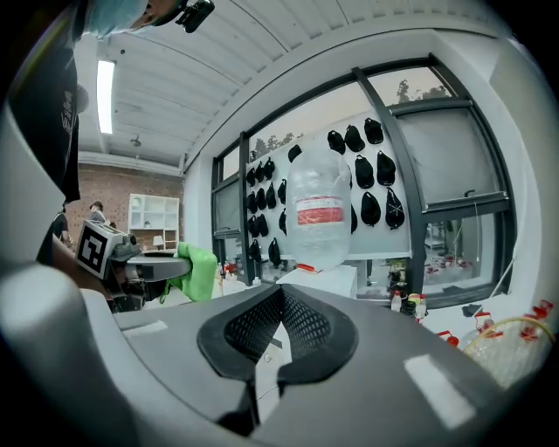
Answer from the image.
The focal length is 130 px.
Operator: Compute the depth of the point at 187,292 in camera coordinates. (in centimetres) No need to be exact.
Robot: ~18 centimetres.
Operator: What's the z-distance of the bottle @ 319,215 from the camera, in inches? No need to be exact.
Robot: ~18 inches.
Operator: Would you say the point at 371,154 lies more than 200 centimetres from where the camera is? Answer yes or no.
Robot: No.
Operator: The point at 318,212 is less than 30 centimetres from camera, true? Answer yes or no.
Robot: No.
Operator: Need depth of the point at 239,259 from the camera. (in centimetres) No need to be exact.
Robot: ~180 centimetres.
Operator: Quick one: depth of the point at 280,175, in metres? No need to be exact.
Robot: ~1.38 metres.
